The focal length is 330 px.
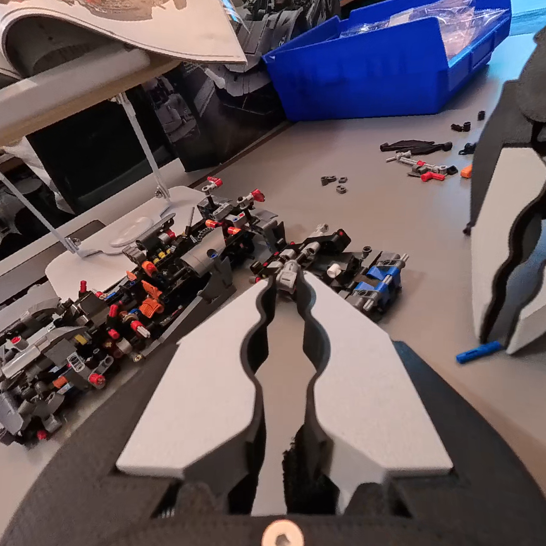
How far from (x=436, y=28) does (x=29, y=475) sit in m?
0.557

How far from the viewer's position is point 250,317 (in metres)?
0.105

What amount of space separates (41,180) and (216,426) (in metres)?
1.429

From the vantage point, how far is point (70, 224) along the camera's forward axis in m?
0.586

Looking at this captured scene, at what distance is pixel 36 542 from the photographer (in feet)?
0.162

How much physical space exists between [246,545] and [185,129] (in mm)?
575

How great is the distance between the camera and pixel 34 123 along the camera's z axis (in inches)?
13.05

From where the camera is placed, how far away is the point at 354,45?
46.4 centimetres

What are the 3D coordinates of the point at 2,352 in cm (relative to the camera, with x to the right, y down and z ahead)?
(-22.6, 7.0, 28.4)

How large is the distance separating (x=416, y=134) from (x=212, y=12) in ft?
0.873

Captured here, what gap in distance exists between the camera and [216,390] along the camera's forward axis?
0.077 m

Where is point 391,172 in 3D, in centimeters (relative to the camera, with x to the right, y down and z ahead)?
(13.3, -10.7, 37.8)

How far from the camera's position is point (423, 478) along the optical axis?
5.7 centimetres

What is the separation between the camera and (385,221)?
31.1 centimetres

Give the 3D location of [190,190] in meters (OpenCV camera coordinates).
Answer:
(-0.119, -0.116, 0.519)

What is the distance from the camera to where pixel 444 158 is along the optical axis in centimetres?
36.3

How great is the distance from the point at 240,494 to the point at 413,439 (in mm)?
137
